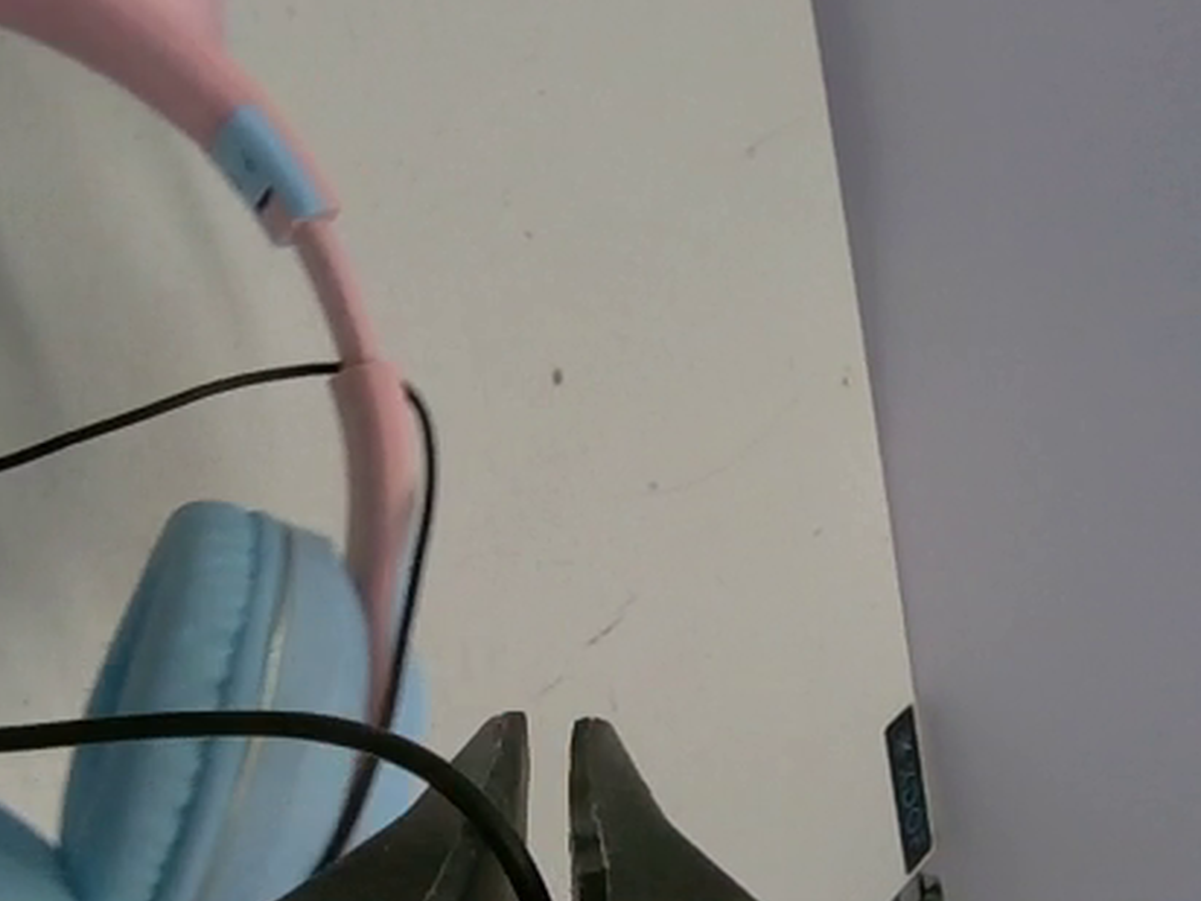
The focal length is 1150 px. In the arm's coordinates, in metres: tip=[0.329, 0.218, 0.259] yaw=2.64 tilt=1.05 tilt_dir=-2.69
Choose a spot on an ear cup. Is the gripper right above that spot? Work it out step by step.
Ear cup: pixel (176, 637)
Spot straight below the gripper: (304, 685)
Offset right in the picture ≈ -0.017 m
Offset up in the picture ≈ 0.009 m
Picture right, in the arm's axes = (cos(yaw), sin(yaw)) = (cos(2.64), sin(2.64)) = (-0.877, 0.481)
Picture up, in the arm's axes = (-sin(yaw), cos(yaw)) = (-0.481, -0.877)
Move = offset right · picture right + offset up · picture up = -0.017 · (-0.877, 0.481) + 0.009 · (-0.481, -0.877) = (0.011, -0.016) m
Goal = tip + move = (0.329, 0.218) + (0.011, -0.016) = (0.340, 0.202) m
Length of the move = √(0.011² + (-0.016)²) = 0.019 m
Lined up (within 0.02 m)? 0.019 < 0.02, so yes
